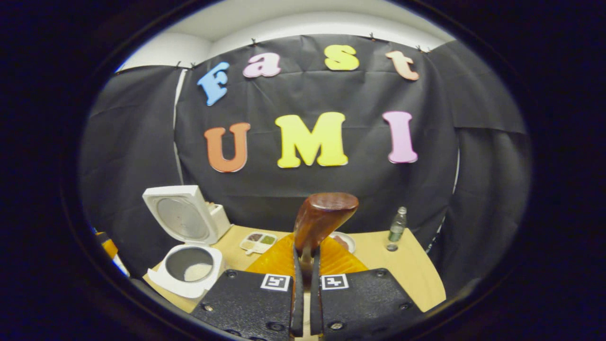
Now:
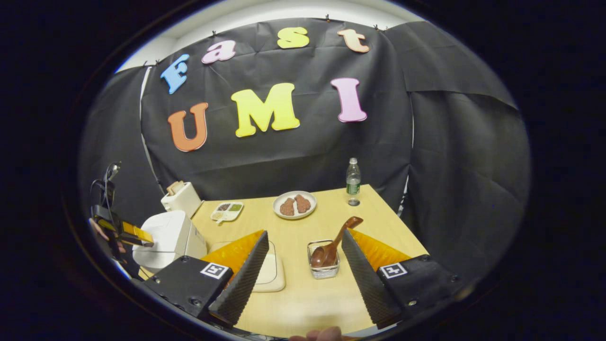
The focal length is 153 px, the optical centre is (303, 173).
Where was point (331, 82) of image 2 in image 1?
[383, 115]
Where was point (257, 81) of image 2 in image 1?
[305, 106]
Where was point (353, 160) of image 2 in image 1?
[402, 209]
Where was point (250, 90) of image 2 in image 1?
[296, 116]
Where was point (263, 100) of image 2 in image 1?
[310, 130]
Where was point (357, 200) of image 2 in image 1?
[396, 245]
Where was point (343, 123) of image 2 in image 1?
[392, 164]
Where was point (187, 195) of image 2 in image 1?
[217, 219]
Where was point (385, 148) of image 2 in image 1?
[428, 189]
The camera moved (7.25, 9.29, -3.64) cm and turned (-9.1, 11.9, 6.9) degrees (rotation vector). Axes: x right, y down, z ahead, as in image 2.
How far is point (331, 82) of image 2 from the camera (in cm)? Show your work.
Same point in image 1: (383, 115)
Lens distortion: too large to triangulate
Estimated depth ~ 71.2 cm
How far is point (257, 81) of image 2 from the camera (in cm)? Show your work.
Same point in image 1: (305, 106)
Lens distortion: too large to triangulate
Estimated depth ~ 68.7 cm
